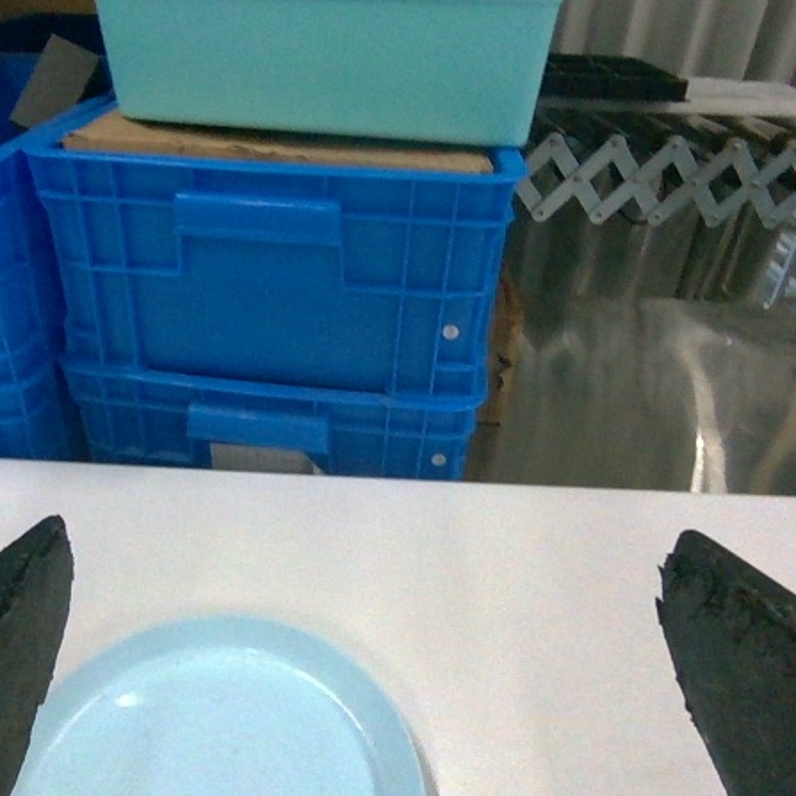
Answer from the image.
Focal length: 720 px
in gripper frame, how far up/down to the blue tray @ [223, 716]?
down by 9.5 in
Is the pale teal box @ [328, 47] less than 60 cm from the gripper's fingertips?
yes
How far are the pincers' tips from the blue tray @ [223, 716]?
approximately 11.2 in
